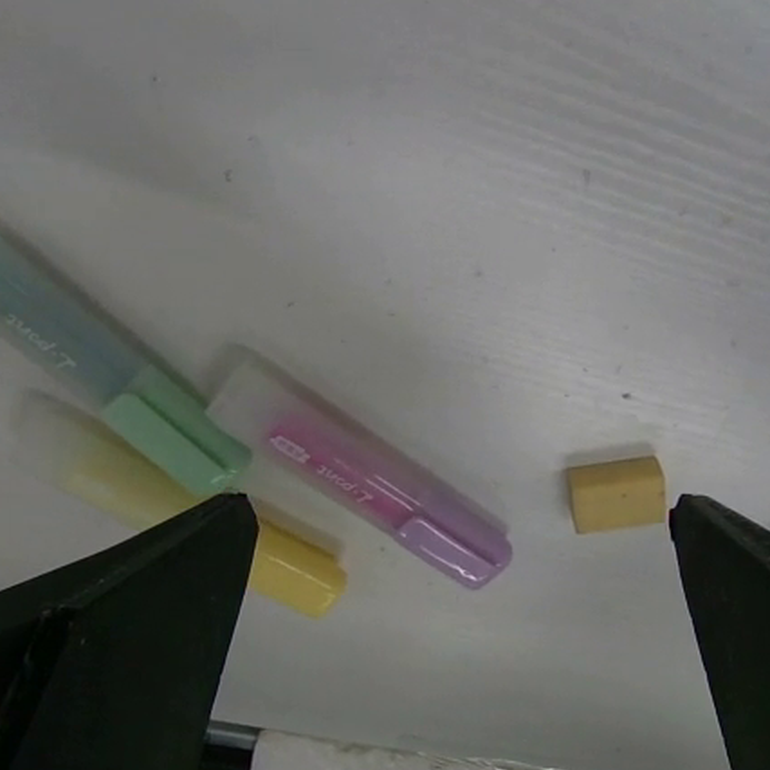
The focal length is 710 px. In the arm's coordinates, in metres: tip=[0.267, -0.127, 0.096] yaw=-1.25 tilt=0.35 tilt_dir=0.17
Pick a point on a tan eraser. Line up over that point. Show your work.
Tan eraser: pixel (615, 495)
Spot straight below the gripper: (456, 345)
Gap right in the picture ≈ 0.053 m
Gap up in the picture ≈ -0.055 m
Picture right, in the arm's axes = (cos(yaw), sin(yaw)) = (cos(-1.25), sin(-1.25)) = (0.315, -0.949)
Picture up, in the arm's axes = (-sin(yaw), cos(yaw)) = (0.949, 0.315)
Move = gap right × picture right + gap up × picture up = 0.053 × (0.315, -0.949) + (-0.055) × (0.949, 0.315) = (-0.036, -0.068) m
Goal = tip + move = (0.267, -0.127) + (-0.036, -0.068) = (0.231, -0.195) m
Distance to move = √((-0.036)² + (-0.068)²) = 0.077 m
Lined up to begin with (within 0.02 m)? 0.077 ≥ 0.02, so no
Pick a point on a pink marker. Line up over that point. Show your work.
Pink marker: pixel (275, 413)
Spot straight below the gripper: (456, 345)
Gap right in the picture ≈ -0.058 m
Gap up in the picture ≈ -0.018 m
Picture right, in the arm's axes = (cos(yaw), sin(yaw)) = (cos(-1.25), sin(-1.25)) = (0.315, -0.949)
Picture up, in the arm's axes = (-sin(yaw), cos(yaw)) = (0.949, 0.315)
Move = gap right × picture right + gap up × picture up = -0.058 × (0.315, -0.949) + (-0.018) × (0.949, 0.315) = (-0.035, 0.049) m
Goal = tip + move = (0.267, -0.127) + (-0.035, 0.049) = (0.232, -0.078) m
Distance to move = √((-0.035)² + 0.049²) = 0.060 m
Lined up to begin with (within 0.02 m)? 0.060 ≥ 0.02, so no
